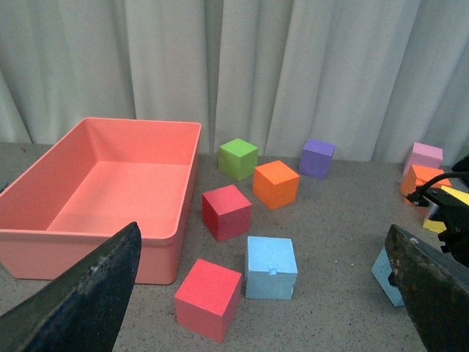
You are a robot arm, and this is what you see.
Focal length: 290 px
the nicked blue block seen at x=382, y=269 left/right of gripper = right
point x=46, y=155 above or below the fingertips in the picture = above
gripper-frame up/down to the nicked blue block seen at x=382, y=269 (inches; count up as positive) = -9.8
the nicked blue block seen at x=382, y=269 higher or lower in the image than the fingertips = lower
